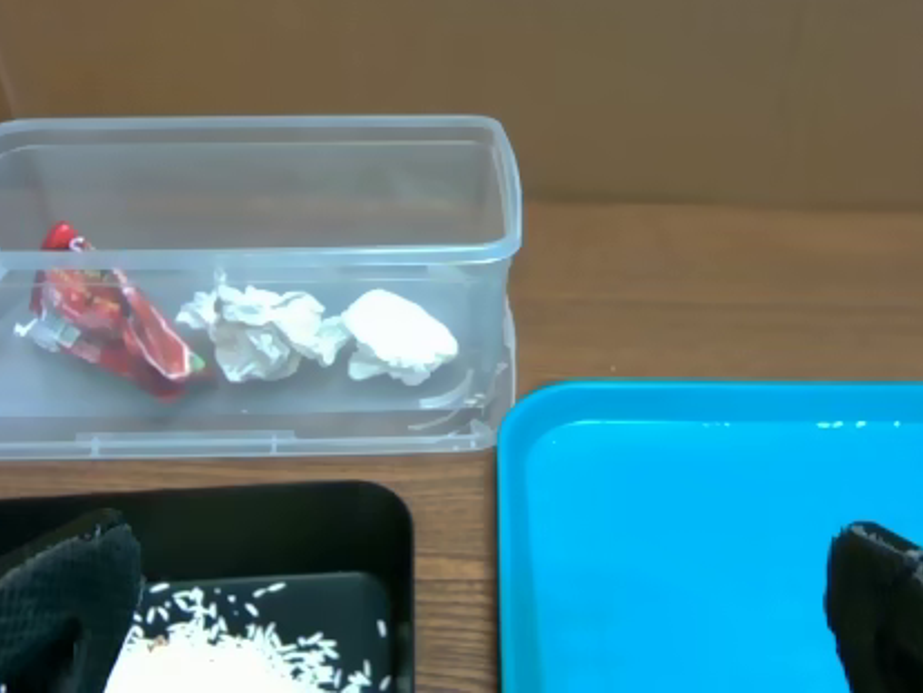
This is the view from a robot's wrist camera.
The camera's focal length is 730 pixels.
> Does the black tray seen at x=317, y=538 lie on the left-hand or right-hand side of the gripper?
left
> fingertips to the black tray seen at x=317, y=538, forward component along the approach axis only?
138 millimetres
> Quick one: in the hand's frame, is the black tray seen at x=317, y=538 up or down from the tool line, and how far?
down: 136 millimetres
